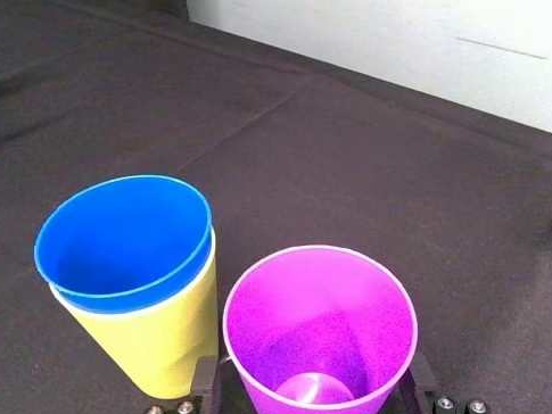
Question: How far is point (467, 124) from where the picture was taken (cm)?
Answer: about 38.0 cm

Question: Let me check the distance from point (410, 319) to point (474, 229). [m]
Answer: about 0.164 m

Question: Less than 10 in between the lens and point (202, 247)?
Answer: yes

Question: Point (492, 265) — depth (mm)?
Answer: about 265 mm

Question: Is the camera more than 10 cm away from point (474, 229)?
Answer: yes

